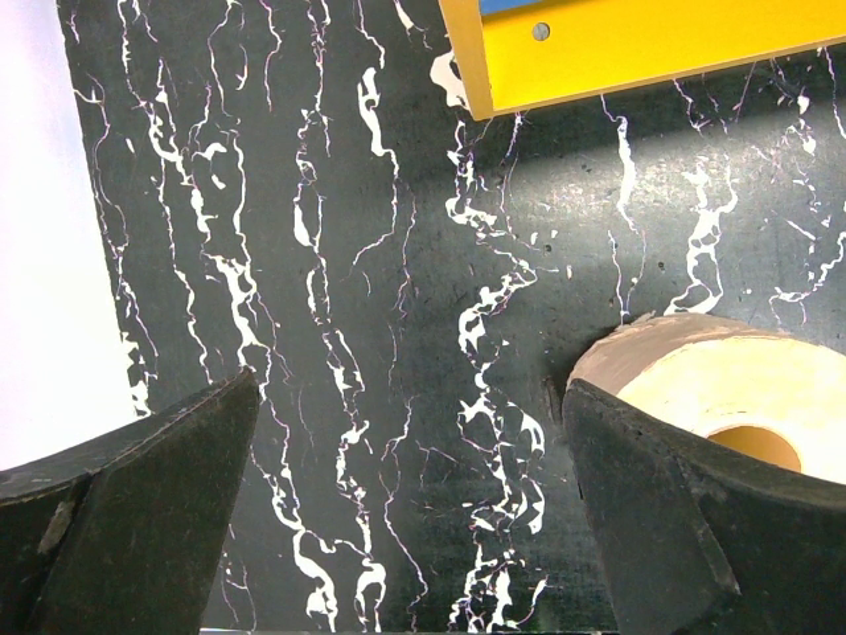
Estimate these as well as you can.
<question>Does the fat tan roll lie on the left-hand or right-hand side of the gripper?</question>
<answer>right</answer>
<question>How deep is the fat tan roll relative to the fingertips, in the gripper's pointing direction? Give it in centimetres.</question>
<answer>2.4</answer>
